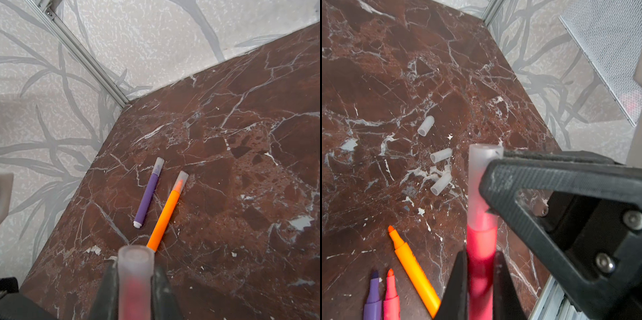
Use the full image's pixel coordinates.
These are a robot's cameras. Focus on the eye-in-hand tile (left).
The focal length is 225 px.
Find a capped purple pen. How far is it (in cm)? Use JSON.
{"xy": [147, 197], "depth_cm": 41.0}
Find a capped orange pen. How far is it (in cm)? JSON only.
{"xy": [166, 212], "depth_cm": 35.7}
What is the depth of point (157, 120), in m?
0.586
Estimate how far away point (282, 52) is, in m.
0.418
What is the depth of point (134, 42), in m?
0.661
